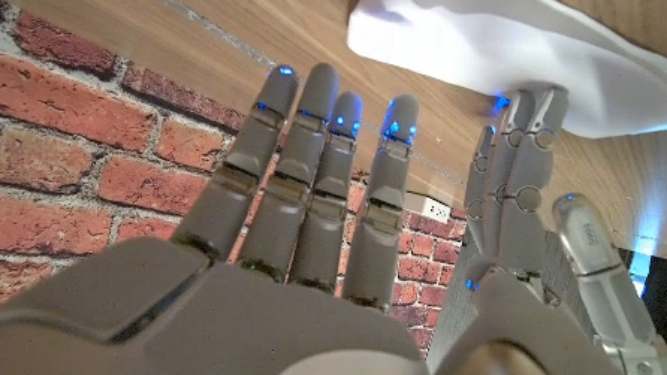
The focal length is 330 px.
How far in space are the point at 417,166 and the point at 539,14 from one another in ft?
1.302

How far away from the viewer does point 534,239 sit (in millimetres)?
171

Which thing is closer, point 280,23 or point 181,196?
point 280,23

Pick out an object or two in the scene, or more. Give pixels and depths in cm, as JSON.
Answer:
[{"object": "paper", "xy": [525, 38], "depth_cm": 14.4}]

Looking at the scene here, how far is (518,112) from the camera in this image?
184 millimetres

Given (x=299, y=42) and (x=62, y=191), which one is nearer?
(x=299, y=42)

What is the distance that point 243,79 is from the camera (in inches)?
14.46

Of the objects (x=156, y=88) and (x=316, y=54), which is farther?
(x=156, y=88)

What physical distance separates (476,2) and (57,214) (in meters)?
0.504

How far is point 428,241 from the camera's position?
1.017 metres

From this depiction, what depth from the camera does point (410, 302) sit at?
0.998 m

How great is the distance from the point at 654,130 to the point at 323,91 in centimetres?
19.2

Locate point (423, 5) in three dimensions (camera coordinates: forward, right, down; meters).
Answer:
(0.143, 0.039, -0.071)

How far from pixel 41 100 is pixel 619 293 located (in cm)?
54.6

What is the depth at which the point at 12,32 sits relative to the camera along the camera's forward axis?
15.28 inches

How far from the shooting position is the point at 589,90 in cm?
16.3

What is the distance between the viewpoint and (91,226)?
0.453 metres

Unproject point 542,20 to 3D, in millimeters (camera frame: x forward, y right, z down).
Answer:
(133, 85, -62)
